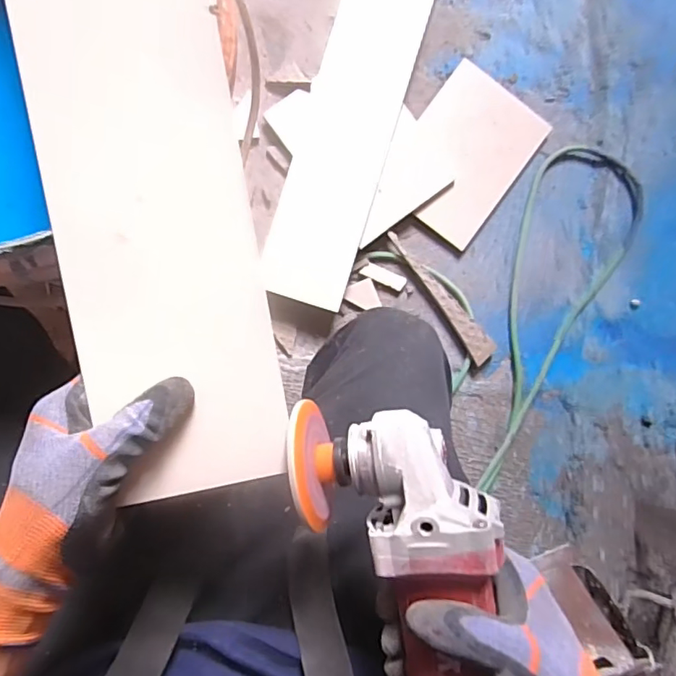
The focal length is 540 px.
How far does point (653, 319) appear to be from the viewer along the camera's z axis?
74.4 centimetres

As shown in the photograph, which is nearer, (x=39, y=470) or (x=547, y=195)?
(x=39, y=470)

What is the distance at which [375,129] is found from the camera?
66.8 centimetres

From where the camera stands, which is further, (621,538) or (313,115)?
(621,538)

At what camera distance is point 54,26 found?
285mm

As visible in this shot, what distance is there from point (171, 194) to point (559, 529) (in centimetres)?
65.6

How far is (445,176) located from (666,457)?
1.537ft

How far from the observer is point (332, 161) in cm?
65.6

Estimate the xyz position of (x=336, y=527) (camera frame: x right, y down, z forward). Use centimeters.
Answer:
(-0.2, 13.9, 38.4)

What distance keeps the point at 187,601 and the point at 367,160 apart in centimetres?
51.8

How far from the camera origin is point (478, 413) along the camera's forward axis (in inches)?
27.70

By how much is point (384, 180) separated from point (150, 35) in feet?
1.32

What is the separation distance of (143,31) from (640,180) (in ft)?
2.14

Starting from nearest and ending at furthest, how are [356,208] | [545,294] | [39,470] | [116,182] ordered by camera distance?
1. [39,470]
2. [116,182]
3. [356,208]
4. [545,294]

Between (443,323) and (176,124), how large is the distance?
1.497 ft

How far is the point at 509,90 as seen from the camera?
2.354 ft

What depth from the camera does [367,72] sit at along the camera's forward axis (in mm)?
667

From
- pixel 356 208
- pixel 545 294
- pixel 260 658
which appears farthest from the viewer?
pixel 545 294

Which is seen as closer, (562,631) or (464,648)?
(464,648)

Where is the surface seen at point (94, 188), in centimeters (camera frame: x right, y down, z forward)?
(-13.3, -8.0, 28.7)

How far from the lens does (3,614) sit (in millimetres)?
237

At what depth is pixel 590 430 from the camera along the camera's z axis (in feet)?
2.37

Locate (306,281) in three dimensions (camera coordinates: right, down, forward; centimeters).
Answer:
(-4.0, -6.5, 64.1)
